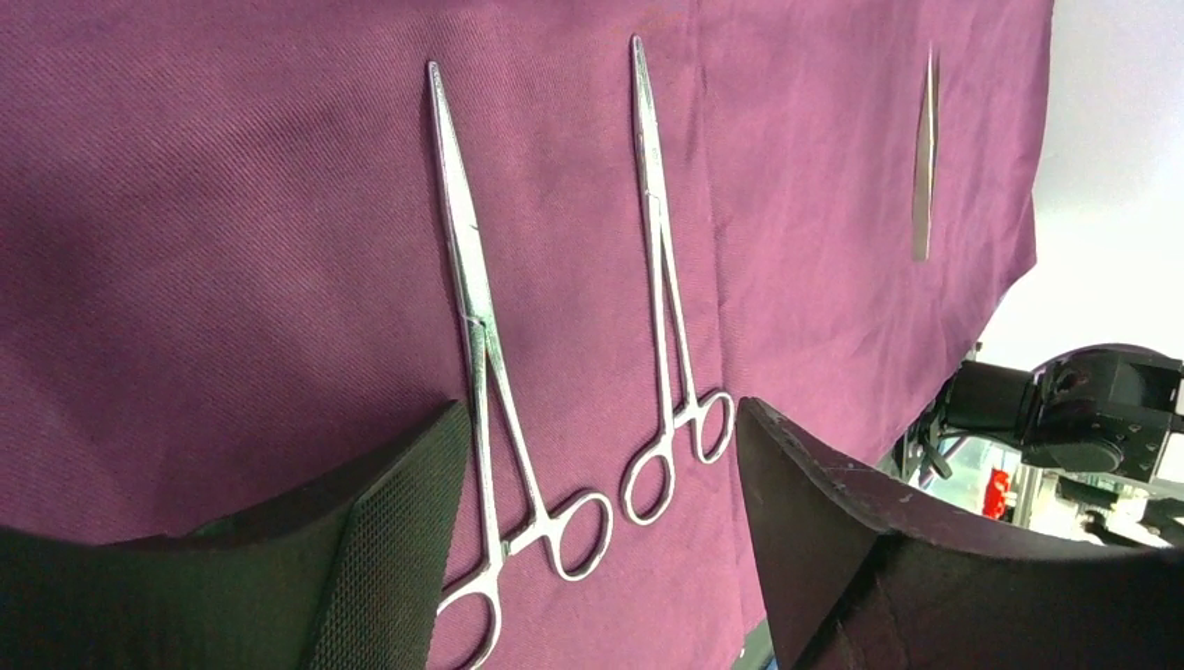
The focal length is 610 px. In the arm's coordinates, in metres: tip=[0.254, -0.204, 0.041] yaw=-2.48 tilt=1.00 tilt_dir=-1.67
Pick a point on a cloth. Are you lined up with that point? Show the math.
Cloth: pixel (232, 335)
Going straight down, the gripper lands at: (531, 390)
Offset right in the picture ≈ -0.072 m
Offset up in the picture ≈ 0.027 m
Picture right, in the arm's axes = (cos(yaw), sin(yaw)) = (cos(-2.48), sin(-2.48)) = (-0.789, -0.614)
Picture up, in the arm's axes = (-sin(yaw), cos(yaw)) = (0.614, -0.789)
Move = offset right × picture right + offset up × picture up = -0.072 × (-0.789, -0.614) + 0.027 × (0.614, -0.789) = (0.073, 0.023) m
Target = tip + move = (0.254, -0.204) + (0.073, 0.023) = (0.327, -0.181) m
Length of the move = √(0.073² + 0.023²) = 0.077 m
Lined up (within 0.02 m)? 0.077 ≥ 0.02, so no
